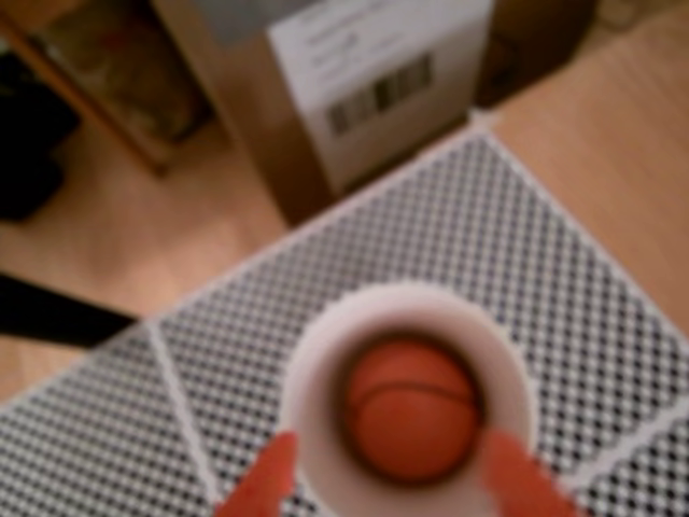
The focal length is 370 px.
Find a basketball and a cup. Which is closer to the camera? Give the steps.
Basketball: at (412, 401), depth ~ 16.2 cm
Cup: at (346, 490), depth ~ 13.8 cm
Compare the depths: 13.8 < 16.2
Answer: cup
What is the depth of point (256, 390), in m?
0.244
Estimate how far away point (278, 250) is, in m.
0.277
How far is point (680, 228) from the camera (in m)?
0.241
